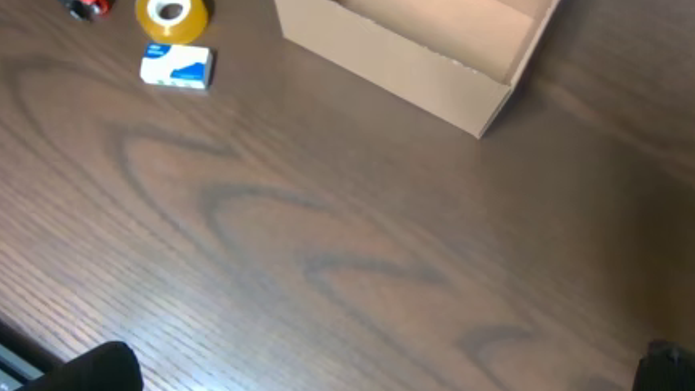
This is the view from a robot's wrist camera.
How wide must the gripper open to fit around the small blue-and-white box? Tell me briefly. Best guess: 3.5 cm.
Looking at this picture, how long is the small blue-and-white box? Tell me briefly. 5.6 cm, roughly.
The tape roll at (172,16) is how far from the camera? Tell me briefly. I'd say 44.6 cm.
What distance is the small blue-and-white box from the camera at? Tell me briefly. Somewhere near 42.8 cm.
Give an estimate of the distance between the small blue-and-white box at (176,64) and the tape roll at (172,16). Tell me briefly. Close to 5.1 cm.
